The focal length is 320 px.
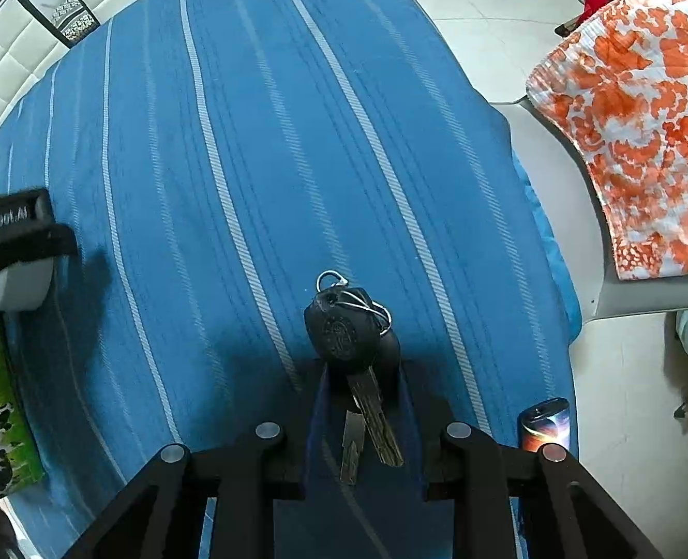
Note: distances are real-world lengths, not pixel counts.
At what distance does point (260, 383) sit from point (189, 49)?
187 mm

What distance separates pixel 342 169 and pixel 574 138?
472 mm

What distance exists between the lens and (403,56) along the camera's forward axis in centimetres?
12.5

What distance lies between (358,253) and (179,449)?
3.62 inches

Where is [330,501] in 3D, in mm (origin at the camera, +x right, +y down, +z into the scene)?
(-7, 100, 119)

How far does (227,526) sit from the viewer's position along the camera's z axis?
0.142ft

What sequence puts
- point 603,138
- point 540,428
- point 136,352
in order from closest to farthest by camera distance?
1. point 540,428
2. point 136,352
3. point 603,138

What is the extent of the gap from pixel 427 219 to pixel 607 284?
1.494ft

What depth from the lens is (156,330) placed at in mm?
127

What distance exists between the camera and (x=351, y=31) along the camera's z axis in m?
0.13

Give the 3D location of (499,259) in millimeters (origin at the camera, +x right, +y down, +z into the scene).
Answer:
(63, -8, 119)

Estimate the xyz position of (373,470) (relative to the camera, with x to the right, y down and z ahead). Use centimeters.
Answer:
(1.2, 8.2, 11.8)

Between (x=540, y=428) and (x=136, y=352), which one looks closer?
(x=540, y=428)

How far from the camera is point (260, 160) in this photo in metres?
0.13

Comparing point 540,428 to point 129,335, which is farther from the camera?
point 129,335

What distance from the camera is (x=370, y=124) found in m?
0.12

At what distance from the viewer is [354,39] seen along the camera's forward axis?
0.418ft

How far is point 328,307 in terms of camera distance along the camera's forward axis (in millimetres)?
108

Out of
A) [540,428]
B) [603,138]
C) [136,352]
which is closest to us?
[540,428]

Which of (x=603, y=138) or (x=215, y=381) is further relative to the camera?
(x=603, y=138)

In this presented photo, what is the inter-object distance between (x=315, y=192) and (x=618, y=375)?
1.22 metres

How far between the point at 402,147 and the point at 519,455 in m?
0.12

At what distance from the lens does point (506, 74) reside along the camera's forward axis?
793mm
